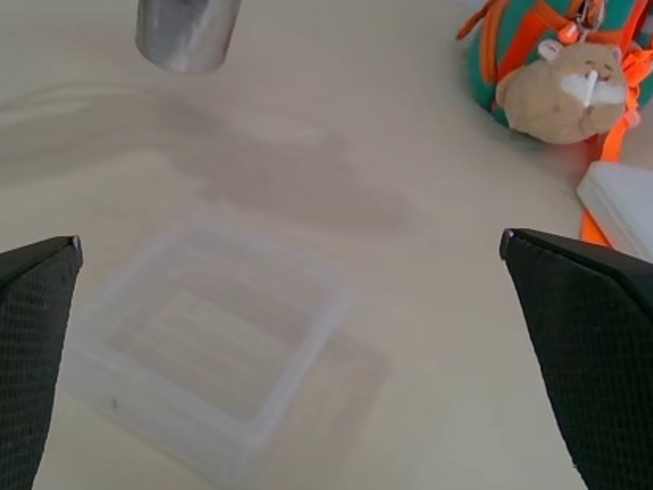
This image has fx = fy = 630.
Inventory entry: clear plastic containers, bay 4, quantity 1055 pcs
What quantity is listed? The listed quantity is 1055 pcs.
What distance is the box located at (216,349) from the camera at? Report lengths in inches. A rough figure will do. 12 in
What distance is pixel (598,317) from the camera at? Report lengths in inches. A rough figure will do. 3 in
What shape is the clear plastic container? Rectangular with an open top
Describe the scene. A gripper's two black fingers frame a pale surface with a translucent rectangular container on it. A shiny metallic object is at the top edge, and at the upper right are a green and orange bag with a tan plush animal and a white box-like object. Soft shadows fall across the surface.
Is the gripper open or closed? The gripper is open, with its two fingers wide apart.
